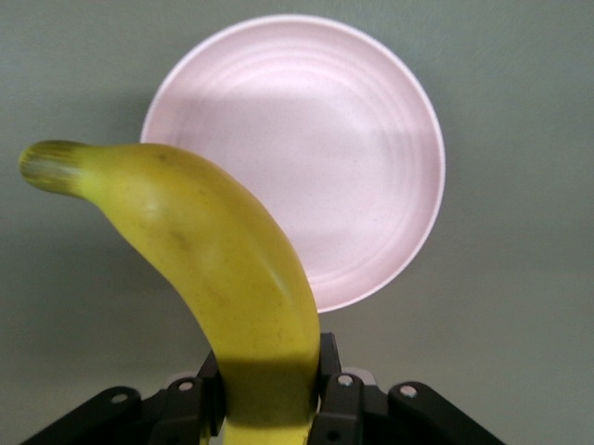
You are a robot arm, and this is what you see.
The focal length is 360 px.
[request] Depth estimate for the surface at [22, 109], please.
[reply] ~24.5 centimetres.
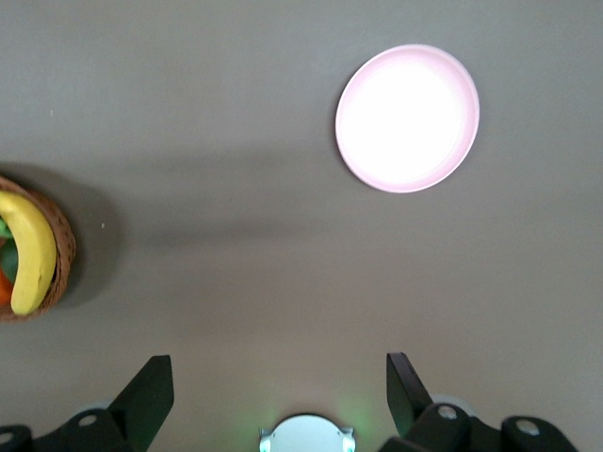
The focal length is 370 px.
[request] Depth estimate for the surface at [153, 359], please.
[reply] ~14.5 centimetres.
